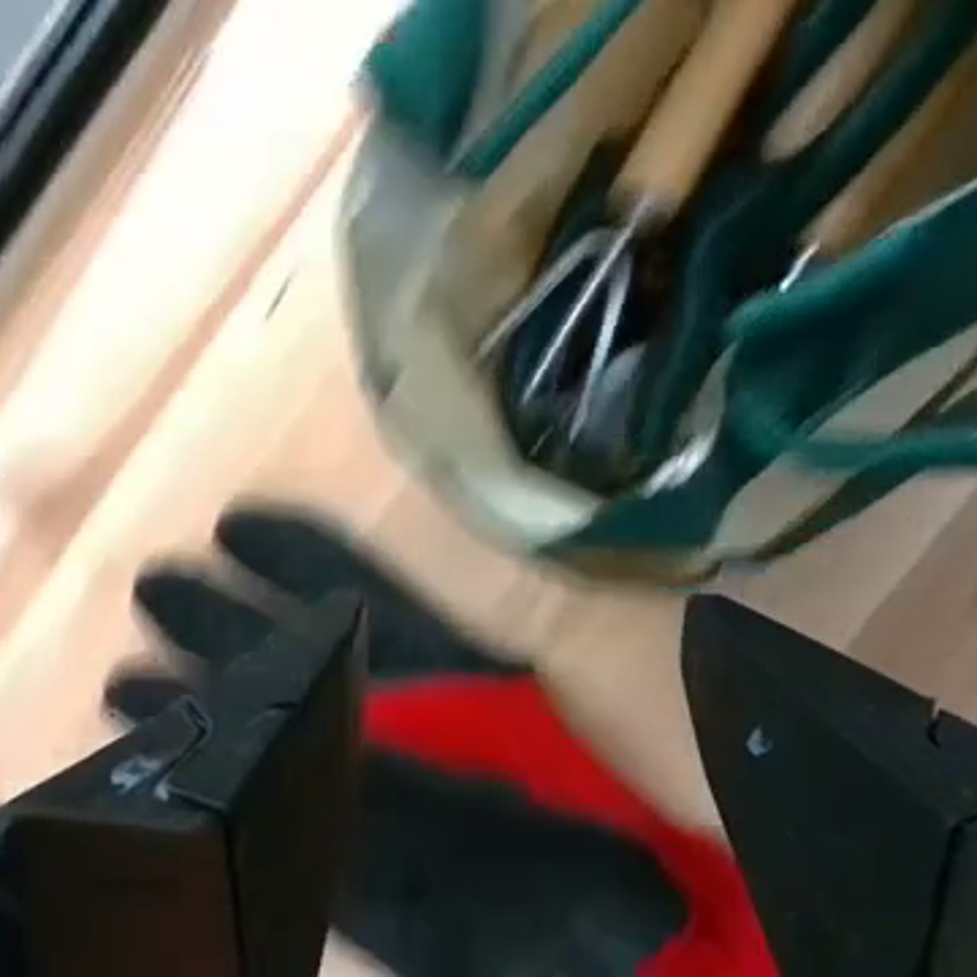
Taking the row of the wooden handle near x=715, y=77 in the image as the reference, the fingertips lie below it.
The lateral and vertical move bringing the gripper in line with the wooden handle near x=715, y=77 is 36 millimetres right and 72 millimetres up.
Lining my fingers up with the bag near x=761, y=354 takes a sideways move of 40 millimetres right.
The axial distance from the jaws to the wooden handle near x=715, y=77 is 70 millimetres.
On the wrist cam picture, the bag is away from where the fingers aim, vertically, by 29 millimetres up.
